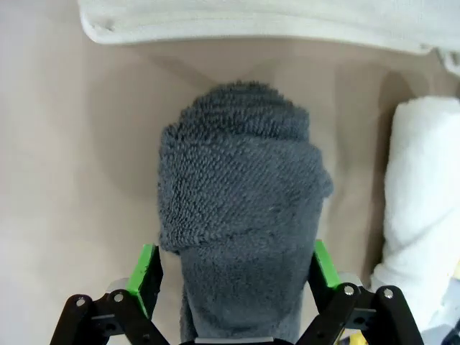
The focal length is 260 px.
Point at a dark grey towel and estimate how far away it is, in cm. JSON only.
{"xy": [245, 183], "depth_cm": 9.8}
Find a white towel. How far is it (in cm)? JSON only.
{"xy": [422, 179], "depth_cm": 14.5}
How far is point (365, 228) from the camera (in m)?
0.208
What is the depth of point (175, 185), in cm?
10.1
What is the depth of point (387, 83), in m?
0.177
